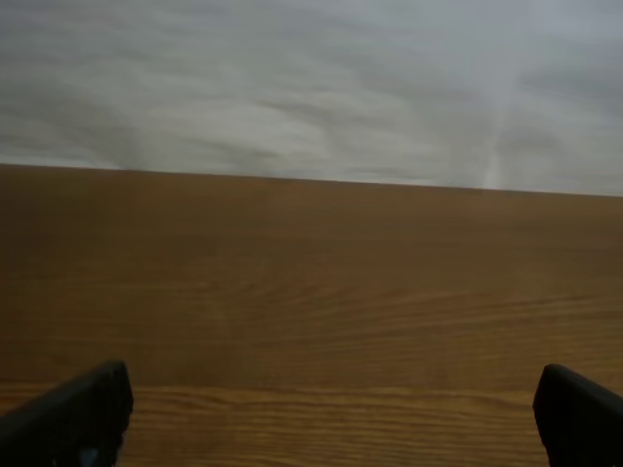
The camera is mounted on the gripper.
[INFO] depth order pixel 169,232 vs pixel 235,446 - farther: Pixel 169,232.
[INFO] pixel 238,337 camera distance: 34.7 centimeters.
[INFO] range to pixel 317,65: 53.2 centimeters.
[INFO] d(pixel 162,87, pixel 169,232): 20.0 centimeters.
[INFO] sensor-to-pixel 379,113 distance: 56.7 centimeters.
